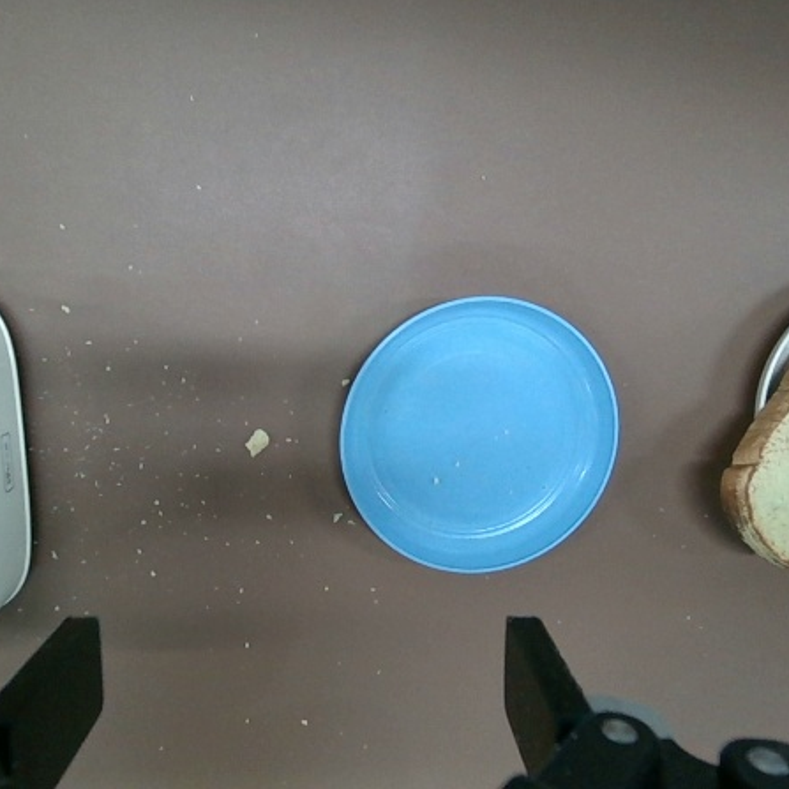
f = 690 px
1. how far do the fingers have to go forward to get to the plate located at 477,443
approximately 32.9 cm
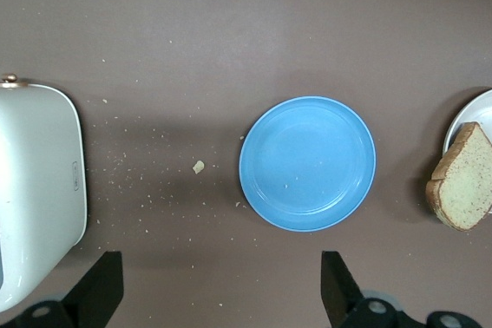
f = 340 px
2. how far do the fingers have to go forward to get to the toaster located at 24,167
approximately 15.6 cm
